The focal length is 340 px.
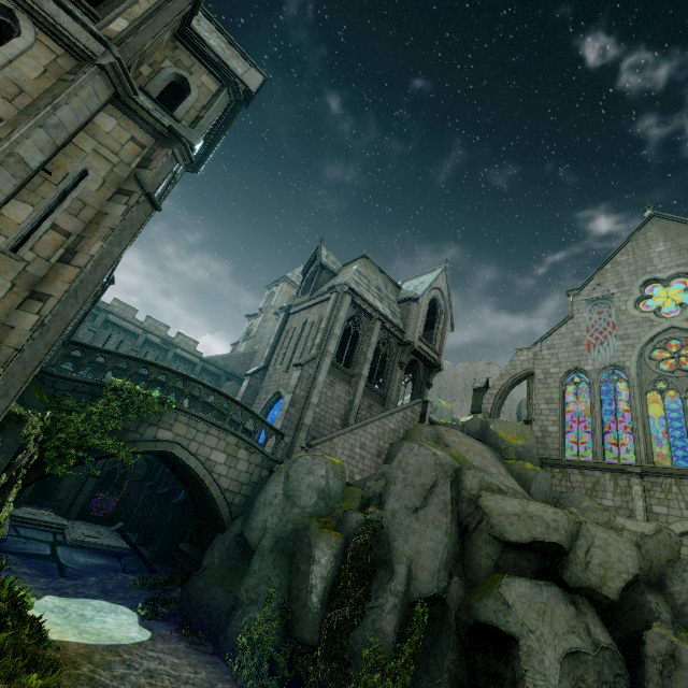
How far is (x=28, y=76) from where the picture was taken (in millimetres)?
8375

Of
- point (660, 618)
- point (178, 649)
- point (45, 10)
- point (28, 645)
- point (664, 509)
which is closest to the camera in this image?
point (28, 645)

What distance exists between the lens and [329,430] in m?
21.0

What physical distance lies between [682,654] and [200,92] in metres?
23.2

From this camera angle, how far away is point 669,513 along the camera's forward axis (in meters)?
18.3

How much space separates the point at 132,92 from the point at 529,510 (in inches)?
667

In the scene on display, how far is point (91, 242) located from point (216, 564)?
1129 centimetres

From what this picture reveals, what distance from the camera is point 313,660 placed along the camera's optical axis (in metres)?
10.2

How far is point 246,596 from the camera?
11352mm

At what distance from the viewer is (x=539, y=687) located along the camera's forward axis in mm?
7895

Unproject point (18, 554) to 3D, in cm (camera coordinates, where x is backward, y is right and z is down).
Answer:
(-1535, -1451, 938)

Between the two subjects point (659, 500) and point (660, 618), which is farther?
point (659, 500)

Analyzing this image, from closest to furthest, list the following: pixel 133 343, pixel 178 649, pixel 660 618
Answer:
pixel 660 618 < pixel 178 649 < pixel 133 343

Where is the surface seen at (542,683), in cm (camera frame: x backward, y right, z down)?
(-796, 459, 785)

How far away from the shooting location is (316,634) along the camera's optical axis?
10.3 meters

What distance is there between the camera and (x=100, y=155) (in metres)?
9.54

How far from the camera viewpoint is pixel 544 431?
980 inches

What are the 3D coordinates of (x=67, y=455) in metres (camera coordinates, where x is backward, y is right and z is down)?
(-10.34, -8.32, 3.34)

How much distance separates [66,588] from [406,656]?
12654mm

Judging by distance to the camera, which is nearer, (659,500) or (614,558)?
(614,558)

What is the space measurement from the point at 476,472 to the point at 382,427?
343 inches

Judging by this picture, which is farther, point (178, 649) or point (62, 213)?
point (178, 649)

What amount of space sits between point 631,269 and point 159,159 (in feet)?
104
